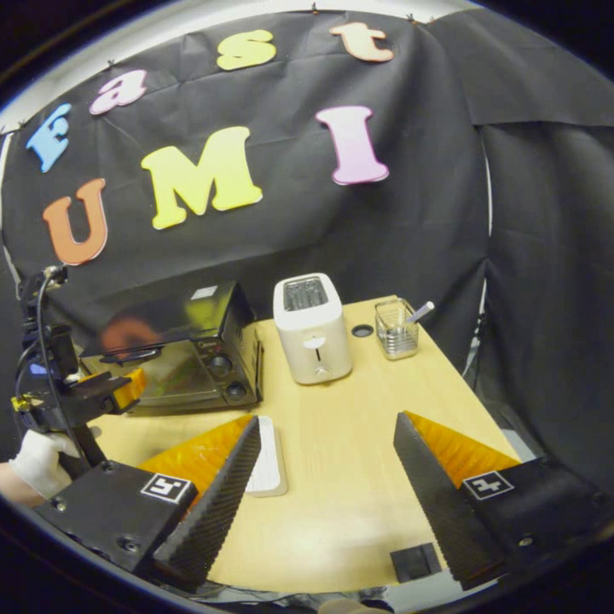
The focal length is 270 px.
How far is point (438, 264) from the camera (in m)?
0.847
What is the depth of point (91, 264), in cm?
72.2
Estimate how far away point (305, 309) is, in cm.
48.1
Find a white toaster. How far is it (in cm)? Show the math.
Location: (307, 305)
Endpoints: (279, 335), (344, 322)
Size in the image = √((344 − 279)² + (335 − 322)²) = 66 px
Physical size ≈ 11.4 cm
Distance = focal length × physical size ÷ size in the image = 270 × 11.4 ÷ 66 = 46.6 cm
